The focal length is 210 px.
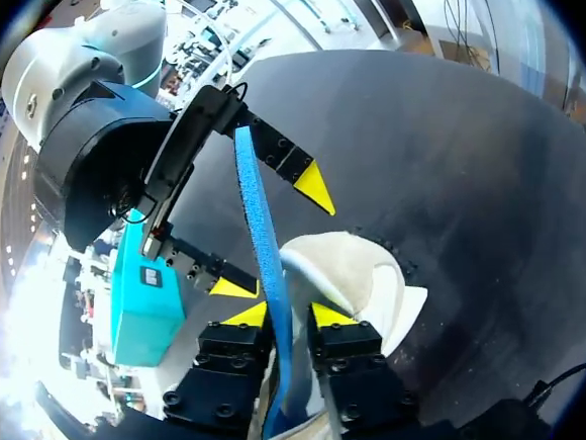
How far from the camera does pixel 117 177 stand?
0.230 ft

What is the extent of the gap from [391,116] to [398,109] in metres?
0.015

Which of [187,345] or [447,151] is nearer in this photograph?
[447,151]

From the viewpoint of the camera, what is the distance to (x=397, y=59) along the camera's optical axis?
243 mm

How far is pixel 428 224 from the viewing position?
166 millimetres

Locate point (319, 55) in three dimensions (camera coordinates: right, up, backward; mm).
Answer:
(64, 386, -389)

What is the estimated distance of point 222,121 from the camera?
103 mm

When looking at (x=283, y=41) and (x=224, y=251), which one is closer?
(x=224, y=251)

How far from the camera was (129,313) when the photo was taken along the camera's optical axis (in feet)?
0.919

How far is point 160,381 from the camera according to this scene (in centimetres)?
38.8

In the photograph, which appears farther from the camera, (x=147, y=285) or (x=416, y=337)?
(x=147, y=285)

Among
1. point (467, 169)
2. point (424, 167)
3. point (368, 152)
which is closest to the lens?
point (467, 169)

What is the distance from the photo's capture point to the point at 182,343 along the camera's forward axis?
0.356 meters

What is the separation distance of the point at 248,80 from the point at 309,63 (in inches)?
12.84

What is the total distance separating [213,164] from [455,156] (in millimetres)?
513

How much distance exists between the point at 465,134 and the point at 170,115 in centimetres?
26.4

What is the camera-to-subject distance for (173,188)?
0.114 m

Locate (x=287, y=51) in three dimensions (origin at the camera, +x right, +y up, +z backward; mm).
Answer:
(-67, 2280, -2229)

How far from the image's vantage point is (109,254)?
3342 millimetres

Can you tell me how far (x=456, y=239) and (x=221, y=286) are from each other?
0.199m

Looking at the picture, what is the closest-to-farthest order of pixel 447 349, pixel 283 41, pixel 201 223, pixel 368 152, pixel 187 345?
pixel 447 349, pixel 368 152, pixel 187 345, pixel 201 223, pixel 283 41

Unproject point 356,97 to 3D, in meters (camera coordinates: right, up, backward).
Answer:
(0.095, 0.183, -0.273)

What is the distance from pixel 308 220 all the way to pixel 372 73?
261 millimetres
